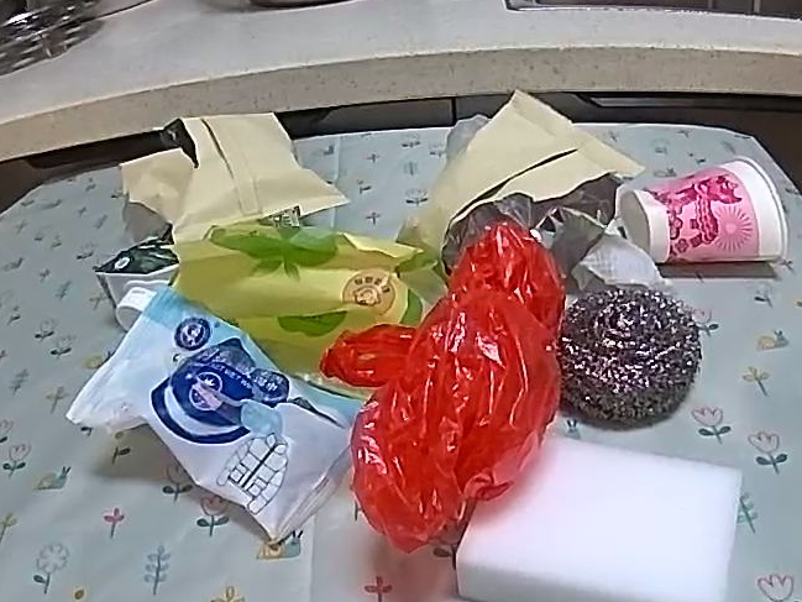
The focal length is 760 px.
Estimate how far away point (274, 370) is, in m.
0.347
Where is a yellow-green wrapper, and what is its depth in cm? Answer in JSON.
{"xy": [297, 289], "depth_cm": 33.3}
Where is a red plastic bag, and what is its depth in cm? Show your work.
Pixel: (455, 424)
Opposite edges: (415, 329), (521, 472)
Span in the image = √((521 − 415)² + (472 − 329)²) = 178 px
Actual span ≈ 6.2 cm
Depth = focal length × actual span / span in the image = 760 × 6.2 / 178 = 26.5 cm
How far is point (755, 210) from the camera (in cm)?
39.9
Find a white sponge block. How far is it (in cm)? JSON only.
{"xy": [619, 542], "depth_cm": 26.7}
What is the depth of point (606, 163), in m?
0.366
